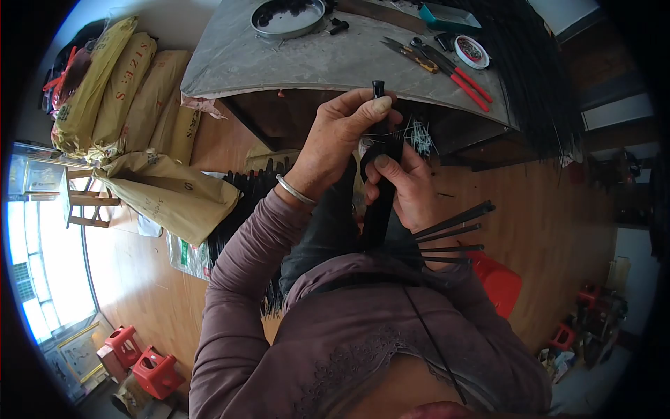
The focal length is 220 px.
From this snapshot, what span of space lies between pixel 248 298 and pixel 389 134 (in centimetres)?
27.5

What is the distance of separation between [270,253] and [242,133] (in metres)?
1.072

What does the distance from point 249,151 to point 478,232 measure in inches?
57.38

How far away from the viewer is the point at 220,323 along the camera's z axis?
0.186 metres

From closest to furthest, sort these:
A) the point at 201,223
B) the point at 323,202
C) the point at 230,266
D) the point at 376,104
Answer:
1. the point at 376,104
2. the point at 230,266
3. the point at 323,202
4. the point at 201,223

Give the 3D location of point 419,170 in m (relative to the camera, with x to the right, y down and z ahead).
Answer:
(0.101, -0.047, 0.252)

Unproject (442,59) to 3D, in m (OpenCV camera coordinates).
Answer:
(0.202, -0.287, 0.308)

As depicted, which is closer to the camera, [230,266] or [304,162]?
[304,162]

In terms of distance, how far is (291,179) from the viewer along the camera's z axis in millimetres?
226

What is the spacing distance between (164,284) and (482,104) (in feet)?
6.223

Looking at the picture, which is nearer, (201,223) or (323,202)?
(323,202)

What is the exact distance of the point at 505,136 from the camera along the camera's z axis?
528mm

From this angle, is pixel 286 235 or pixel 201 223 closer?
pixel 286 235

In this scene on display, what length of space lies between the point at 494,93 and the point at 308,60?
0.393 meters

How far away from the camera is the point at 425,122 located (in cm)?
109.5

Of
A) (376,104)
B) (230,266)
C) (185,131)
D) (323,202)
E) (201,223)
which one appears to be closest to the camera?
(376,104)

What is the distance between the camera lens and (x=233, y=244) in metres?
0.246

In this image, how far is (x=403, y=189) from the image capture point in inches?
9.63

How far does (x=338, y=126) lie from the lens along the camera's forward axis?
0.682ft

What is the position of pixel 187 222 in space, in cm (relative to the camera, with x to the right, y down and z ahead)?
(-68.2, 6.8, 79.6)

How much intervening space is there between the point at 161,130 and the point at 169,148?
0.126m

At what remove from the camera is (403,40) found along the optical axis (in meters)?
0.312

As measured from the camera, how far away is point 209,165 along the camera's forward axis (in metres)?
1.080
